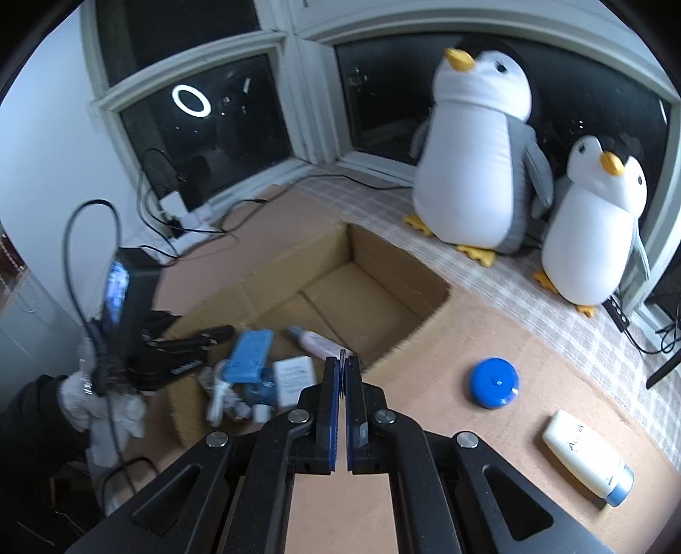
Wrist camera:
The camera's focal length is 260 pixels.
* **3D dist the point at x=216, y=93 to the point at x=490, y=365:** 68 centimetres
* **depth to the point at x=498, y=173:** 24 centimetres
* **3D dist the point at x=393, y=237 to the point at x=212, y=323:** 28 centimetres
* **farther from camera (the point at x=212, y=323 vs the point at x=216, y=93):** The point at x=216, y=93
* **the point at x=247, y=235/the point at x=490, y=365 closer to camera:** The point at x=490, y=365
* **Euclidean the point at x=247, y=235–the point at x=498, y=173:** 41 centimetres
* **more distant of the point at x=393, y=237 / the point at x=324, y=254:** The point at x=393, y=237
